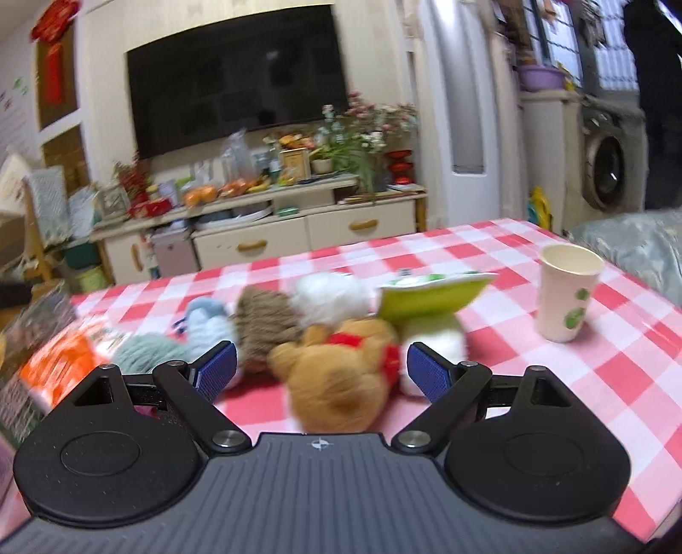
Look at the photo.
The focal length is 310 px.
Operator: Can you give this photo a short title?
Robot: Soft toys on a checked tablecloth
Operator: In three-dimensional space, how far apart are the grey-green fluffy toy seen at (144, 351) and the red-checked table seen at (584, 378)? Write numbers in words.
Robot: thirty-eight centimetres
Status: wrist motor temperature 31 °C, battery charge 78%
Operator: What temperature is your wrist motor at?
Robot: 31 °C
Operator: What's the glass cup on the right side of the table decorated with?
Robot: It's a paper cup, with green leaf-like prints
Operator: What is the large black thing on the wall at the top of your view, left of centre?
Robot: A television
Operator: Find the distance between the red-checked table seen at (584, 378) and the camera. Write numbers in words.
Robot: nineteen centimetres
